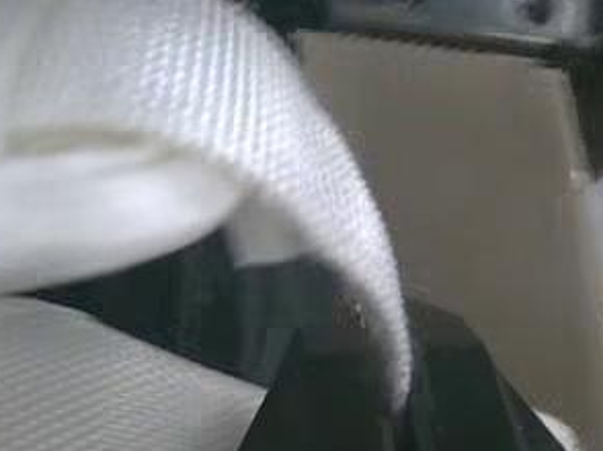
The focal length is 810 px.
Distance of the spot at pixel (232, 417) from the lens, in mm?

87 millimetres.

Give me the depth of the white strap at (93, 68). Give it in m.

0.069 metres.

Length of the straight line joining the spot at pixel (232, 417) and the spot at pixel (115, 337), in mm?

17 millimetres.

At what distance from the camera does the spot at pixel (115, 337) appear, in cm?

9.2 centimetres.

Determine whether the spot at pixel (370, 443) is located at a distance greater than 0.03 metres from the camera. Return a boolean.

True

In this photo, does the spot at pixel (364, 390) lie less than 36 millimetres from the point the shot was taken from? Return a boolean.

False

